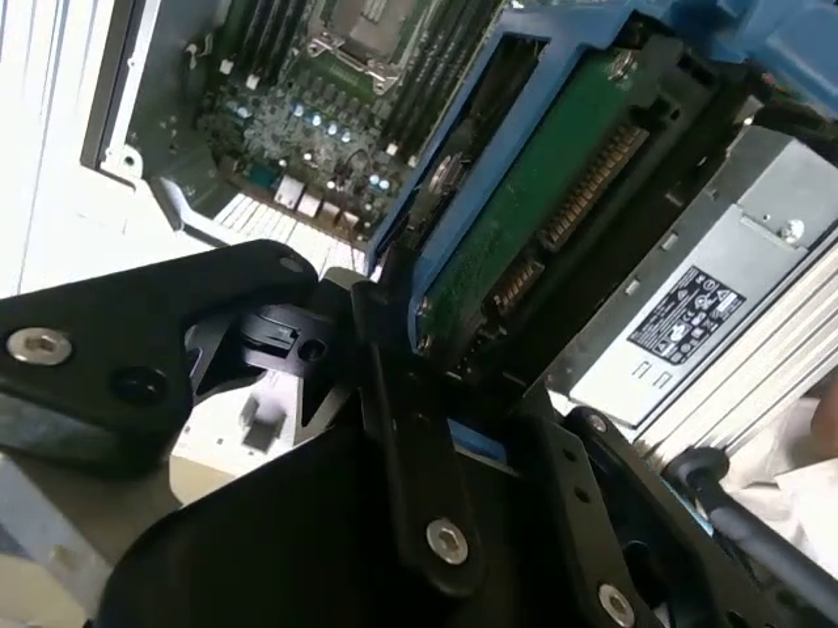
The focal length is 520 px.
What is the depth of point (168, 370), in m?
0.072
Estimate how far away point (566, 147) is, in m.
0.098
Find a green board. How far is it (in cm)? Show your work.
Pixel: (589, 107)
Endpoints: (429, 335), (609, 80)
Size in the image = √((609 - 429)² + (335 - 80)²) = 312 px
Actual size ≈ 6.2 cm
Distance from the camera = focal length × actual size / size in the image = 520 × 6.2 / 312 = 10.3 cm
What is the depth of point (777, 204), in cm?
30.8
